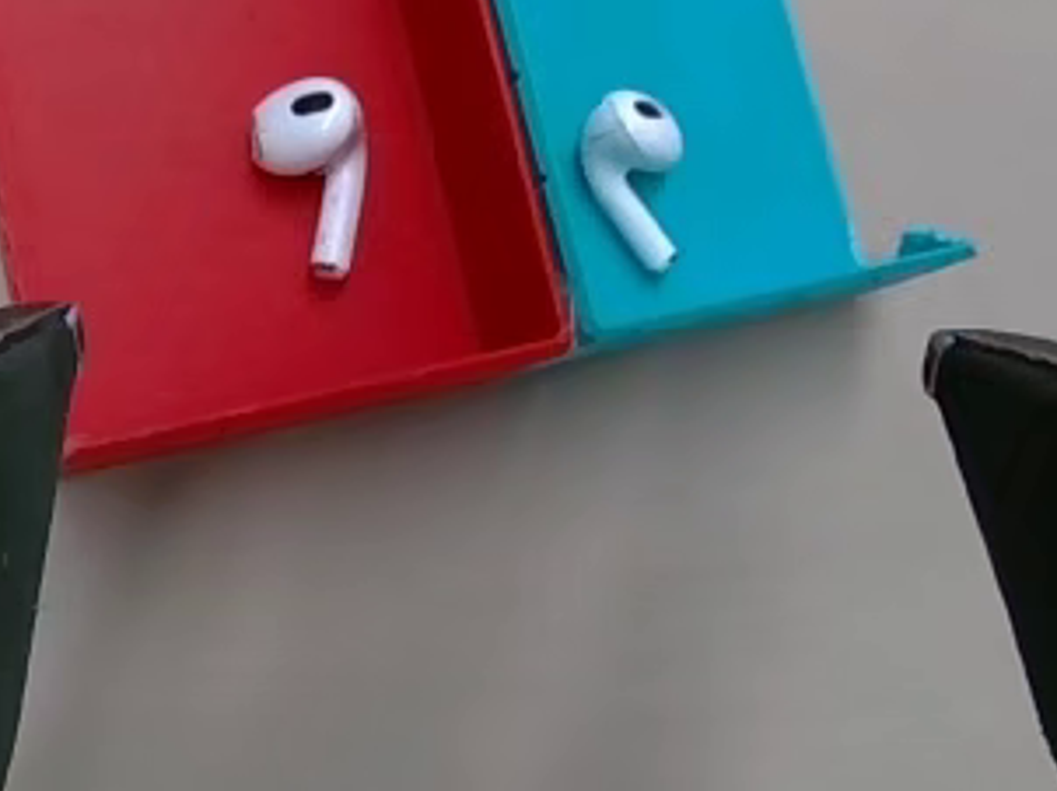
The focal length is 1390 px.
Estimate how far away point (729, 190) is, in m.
0.243
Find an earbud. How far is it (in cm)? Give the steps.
Location: (631, 134)
Opposite edges: (631, 92), (631, 250)
Size in the image = 250 - 92 = 158 px
True size ≈ 2.6 cm
Depth = focal length * true size / size in the image = 1390 * 2.6 / 158 = 22.9 cm
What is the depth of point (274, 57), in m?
0.223
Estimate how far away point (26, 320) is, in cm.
9.7
